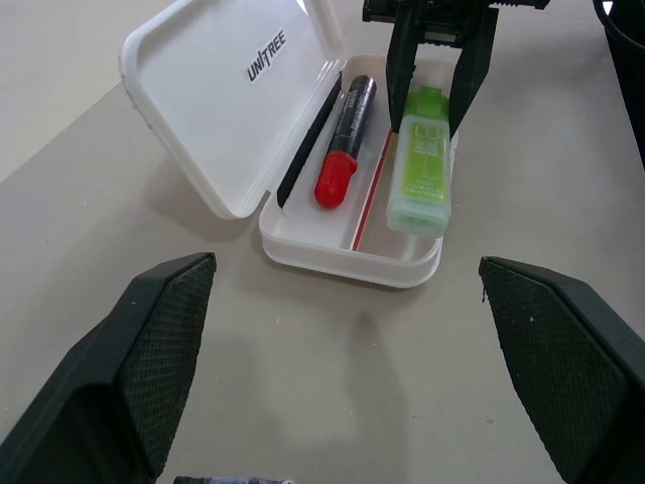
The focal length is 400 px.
- Roughly how far is the red marker at (343,152) from the highlighter at (418,166) in the actual scene, in centimeters? A rough figure will do. Spell it out.
- Four centimetres.
- Find the real distance, not the image one, between the spot at pixel (287,40) and the spot at pixel (449,437). Give it in centimeters. A rough figure will do. Spell it out.
- Nineteen centimetres.
- How far is the red marker at (343,152) from me, looking through this camera, in centimeters? A rough figure will do. Spell it out.
- Twenty centimetres.
- The spot at pixel (553,419) nearer to the lens than the spot at pixel (603,118)? Reply YES or NO.
- YES.
- Given the spot at pixel (15,340) and the spot at pixel (176,112), return the one farther from the camera.
- The spot at pixel (15,340).
- What's the distance to the highlighter at (418,166) from the camera position, in centimeters? A rough figure will do. Spell it out.
- Eighteen centimetres.
